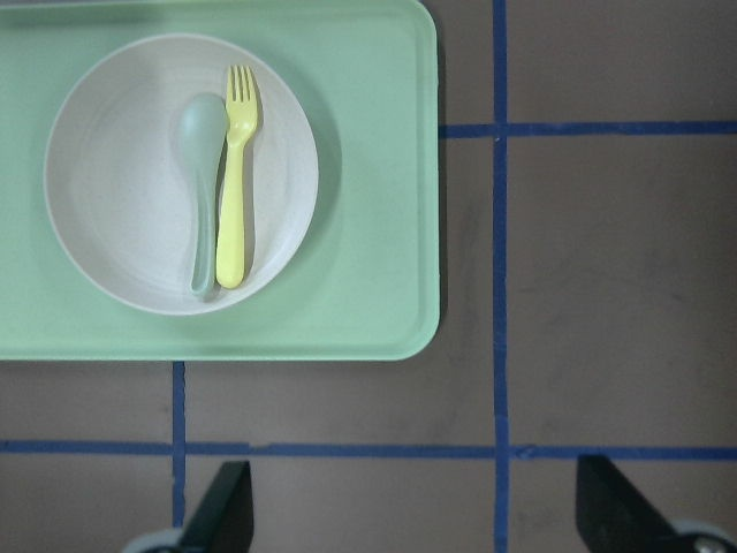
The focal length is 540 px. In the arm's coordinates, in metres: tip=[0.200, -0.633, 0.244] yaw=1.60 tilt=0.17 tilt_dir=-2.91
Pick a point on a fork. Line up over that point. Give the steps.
Fork: at (242, 103)
Where the gripper would land: (402, 374)
Gap right in the image ≈ -0.113 m
Gap up in the image ≈ 0.204 m
Image right, in the arm's axes = (cos(yaw), sin(yaw)) = (cos(1.60), sin(1.60)) = (-0.029, 1.000)
Image up, in the arm's axes = (-sin(yaw), cos(yaw)) = (-1.000, -0.029)
Move = gap right × image right + gap up × image up = -0.113 × (-0.029, 1.000) + 0.204 × (-1.000, -0.029) = (-0.201, -0.119) m
New position = tip + move = (0.200, -0.633) + (-0.201, -0.119) = (-0.001, -0.752) m
Distance to move = √((-0.201)² + (-0.119)²) = 0.234 m
Lined up before the move (within 0.02 m)? 0.234 ≥ 0.02, so no
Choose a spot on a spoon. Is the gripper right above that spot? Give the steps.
Spoon: at (203, 123)
Where the gripper would land: (402, 374)
Gap right in the image ≈ -0.145 m
Gap up in the image ≈ 0.193 m
Image right, in the arm's axes = (cos(yaw), sin(yaw)) = (cos(1.60), sin(1.60)) = (-0.029, 1.000)
Image up, in the arm's axes = (-sin(yaw), cos(yaw)) = (-1.000, -0.029)
Move = gap right × image right + gap up × image up = -0.145 × (-0.029, 1.000) + 0.193 × (-1.000, -0.029) = (-0.189, -0.151) m
New position = tip + move = (0.200, -0.633) + (-0.189, -0.151) = (0.011, -0.784) m
Distance to move = √((-0.189)² + (-0.151)²) = 0.242 m
Lined up (within 0.02 m)? 0.242 ≥ 0.02, so no
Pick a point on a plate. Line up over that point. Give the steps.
Plate: at (121, 206)
Where the gripper would land: (402, 374)
Gap right in the image ≈ -0.211 m
Gap up in the image ≈ 0.133 m
Image right, in the arm's axes = (cos(yaw), sin(yaw)) = (cos(1.60), sin(1.60)) = (-0.029, 1.000)
Image up, in the arm's axes = (-sin(yaw), cos(yaw)) = (-1.000, -0.029)
Move = gap right × image right + gap up × image up = -0.211 × (-0.029, 1.000) + 0.133 × (-1.000, -0.029) = (-0.127, -0.215) m
New position = tip + move = (0.200, -0.633) + (-0.127, -0.215) = (0.073, -0.848) m
Distance to move = √((-0.127)² + (-0.215)²) = 0.250 m
Lined up before the move (within 0.02 m)? 0.250 ≥ 0.02, so no
